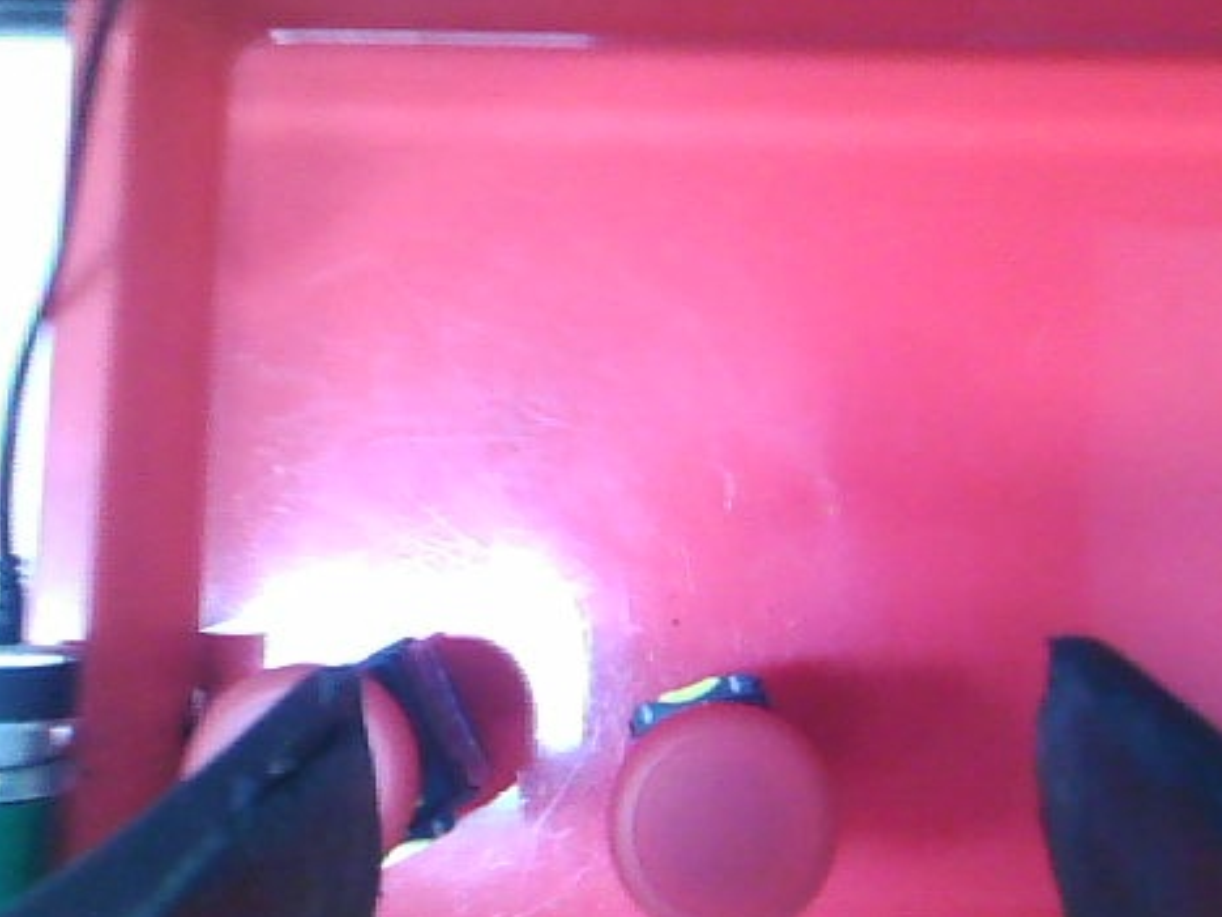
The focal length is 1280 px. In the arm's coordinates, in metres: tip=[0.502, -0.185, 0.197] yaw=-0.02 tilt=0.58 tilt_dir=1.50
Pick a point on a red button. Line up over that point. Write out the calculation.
Red button: at (724, 821)
Where the gripper would land: (704, 722)
Error right in the picture ≈ 0.002 m
Error up in the picture ≈ -0.016 m
Picture right, in the arm's axes = (cos(yaw), sin(yaw)) = (cos(-0.02), sin(-0.02)) = (1.000, -0.020)
Picture up, in the arm's axes = (-sin(yaw), cos(yaw)) = (0.020, 1.000)
Move = error right × picture right + error up × picture up = 0.002 × (1.000, -0.020) + (-0.016) × (0.020, 1.000) = (0.002, -0.016) m
Goal = tip + move = (0.502, -0.185) + (0.002, -0.016) = (0.504, -0.201) m
Length of the move = √(0.002² + (-0.016)²) = 0.016 m
Lined up before moving (within 0.02 m)? 0.016 < 0.02, so yes
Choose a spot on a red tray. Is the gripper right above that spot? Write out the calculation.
Red tray: at (912, 327)
Where the gripper would land: (704, 722)
Error right in the picture ≈ 0.051 m
Error up in the picture ≈ 0.087 m
Picture right, in the arm's axes = (cos(yaw), sin(yaw)) = (cos(-0.02), sin(-0.02)) = (1.000, -0.020)
Picture up, in the arm's axes = (-sin(yaw), cos(yaw)) = (0.020, 1.000)
Move = error right × picture right + error up × picture up = 0.051 × (1.000, -0.020) + 0.087 × (0.020, 1.000) = (0.053, 0.086) m
Goal = tip + move = (0.502, -0.185) + (0.053, 0.086) = (0.555, -0.099) m
Length of the move = √(0.053² + 0.086²) = 0.101 m
Lined up (within 0.02 m)? 0.101 ≥ 0.02, so no
